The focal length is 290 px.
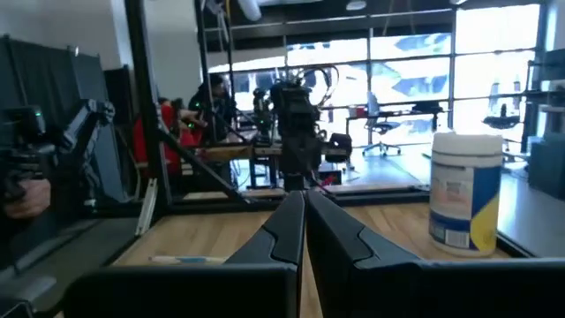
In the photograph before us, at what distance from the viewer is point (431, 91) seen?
4.274 metres

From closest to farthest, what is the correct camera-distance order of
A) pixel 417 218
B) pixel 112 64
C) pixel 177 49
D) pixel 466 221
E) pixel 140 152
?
pixel 466 221, pixel 417 218, pixel 140 152, pixel 112 64, pixel 177 49

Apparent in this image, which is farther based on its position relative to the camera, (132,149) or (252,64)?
(252,64)

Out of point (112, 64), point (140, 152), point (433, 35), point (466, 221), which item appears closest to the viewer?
point (466, 221)

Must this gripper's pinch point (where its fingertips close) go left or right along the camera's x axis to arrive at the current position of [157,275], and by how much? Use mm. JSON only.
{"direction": "left", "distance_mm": 25}

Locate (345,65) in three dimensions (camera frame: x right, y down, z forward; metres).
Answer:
(0.989, -1.391, 4.425)

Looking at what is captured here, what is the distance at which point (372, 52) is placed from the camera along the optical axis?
4.358m

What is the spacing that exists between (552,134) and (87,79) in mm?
4694

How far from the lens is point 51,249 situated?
2235mm

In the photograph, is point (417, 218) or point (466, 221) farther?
point (417, 218)

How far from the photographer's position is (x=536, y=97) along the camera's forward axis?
333.7 centimetres

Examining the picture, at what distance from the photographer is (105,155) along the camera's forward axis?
2.968 metres

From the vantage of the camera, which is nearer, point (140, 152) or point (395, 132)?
point (140, 152)

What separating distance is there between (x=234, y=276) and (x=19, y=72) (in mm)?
3098

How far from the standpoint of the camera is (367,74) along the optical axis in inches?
173.87

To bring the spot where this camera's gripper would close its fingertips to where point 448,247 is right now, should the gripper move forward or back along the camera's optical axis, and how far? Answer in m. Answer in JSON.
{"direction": "forward", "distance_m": 0.386}

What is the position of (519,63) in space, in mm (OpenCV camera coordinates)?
(3143, -1225, 3750)

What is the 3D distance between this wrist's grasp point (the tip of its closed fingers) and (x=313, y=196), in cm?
1.1

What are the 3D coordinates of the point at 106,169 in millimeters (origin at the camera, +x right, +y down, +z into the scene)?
(-1818, 136, 2964)

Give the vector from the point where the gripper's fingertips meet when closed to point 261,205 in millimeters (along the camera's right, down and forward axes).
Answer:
(-62, 110, 643)

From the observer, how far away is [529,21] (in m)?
3.772

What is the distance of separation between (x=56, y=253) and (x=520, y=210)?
149.90 inches

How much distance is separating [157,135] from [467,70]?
4601 millimetres

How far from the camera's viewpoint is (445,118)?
4226mm

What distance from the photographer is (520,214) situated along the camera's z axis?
2.403 m

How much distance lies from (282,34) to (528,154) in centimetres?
348.5

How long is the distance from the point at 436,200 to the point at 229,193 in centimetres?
48.9
